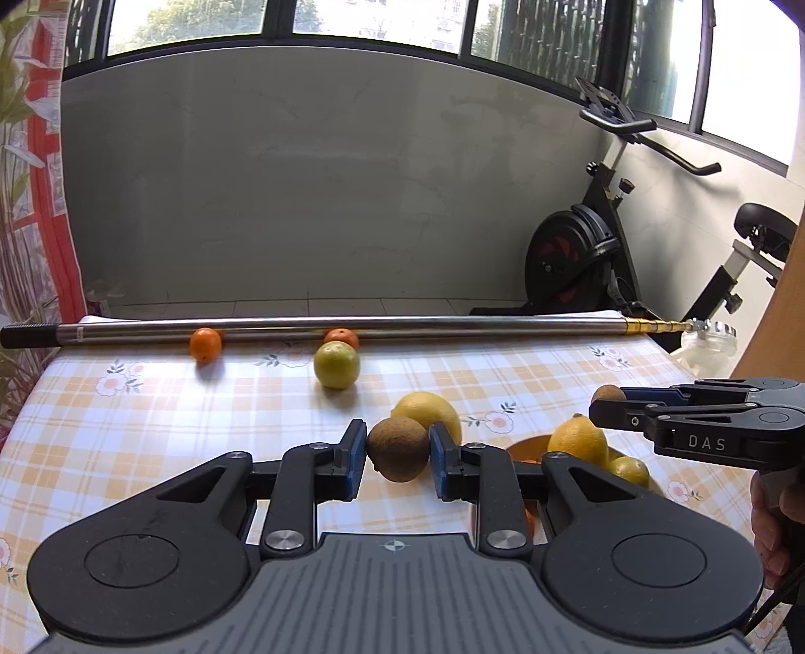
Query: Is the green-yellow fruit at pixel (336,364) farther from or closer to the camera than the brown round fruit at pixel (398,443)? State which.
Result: farther
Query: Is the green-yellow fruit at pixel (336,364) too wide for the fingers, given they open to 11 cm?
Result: no
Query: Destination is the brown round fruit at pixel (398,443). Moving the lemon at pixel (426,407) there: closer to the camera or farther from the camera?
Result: closer
